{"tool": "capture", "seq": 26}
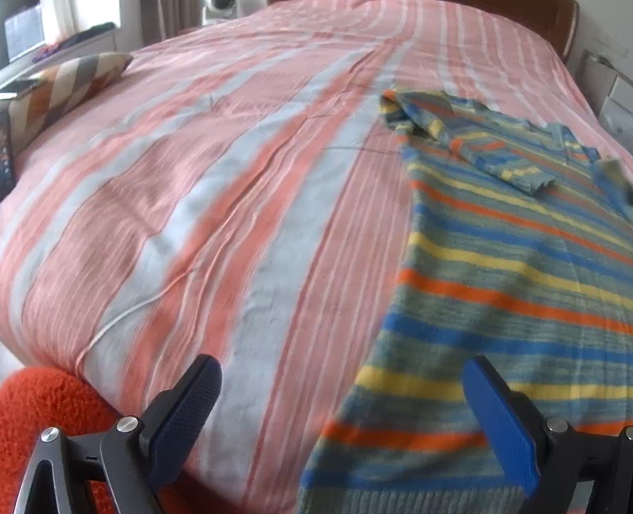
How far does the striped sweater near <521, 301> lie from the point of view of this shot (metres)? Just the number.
0.153
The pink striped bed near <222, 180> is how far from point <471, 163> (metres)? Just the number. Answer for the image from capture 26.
0.213
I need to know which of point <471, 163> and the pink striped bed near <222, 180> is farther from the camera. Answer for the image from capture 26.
point <471, 163>
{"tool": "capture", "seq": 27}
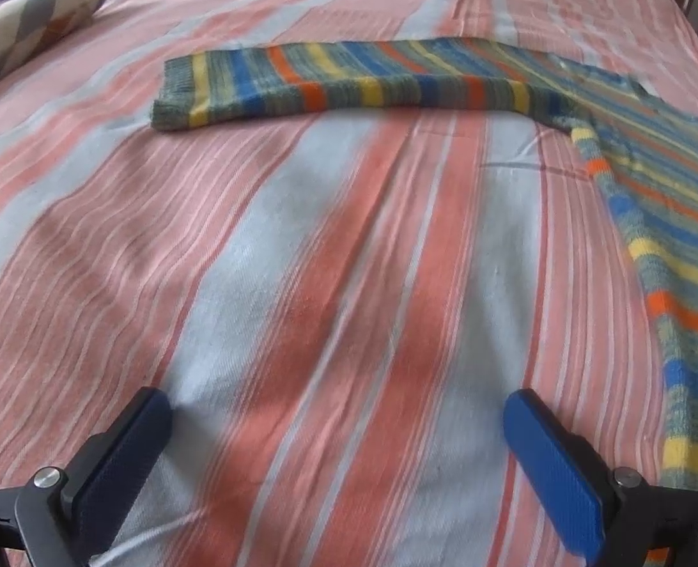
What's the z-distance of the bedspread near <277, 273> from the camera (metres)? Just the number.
0.119
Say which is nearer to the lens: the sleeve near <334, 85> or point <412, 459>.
point <412, 459>
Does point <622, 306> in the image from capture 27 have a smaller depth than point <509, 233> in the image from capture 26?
yes
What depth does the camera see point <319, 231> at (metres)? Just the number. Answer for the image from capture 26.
0.186
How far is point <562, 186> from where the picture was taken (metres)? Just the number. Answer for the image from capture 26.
0.260
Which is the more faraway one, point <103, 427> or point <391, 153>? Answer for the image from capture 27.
point <391, 153>
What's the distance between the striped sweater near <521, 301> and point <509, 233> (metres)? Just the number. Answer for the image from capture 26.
0.058
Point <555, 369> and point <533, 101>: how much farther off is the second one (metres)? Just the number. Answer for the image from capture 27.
0.089
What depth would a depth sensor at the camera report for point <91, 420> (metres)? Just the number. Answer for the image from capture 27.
0.088
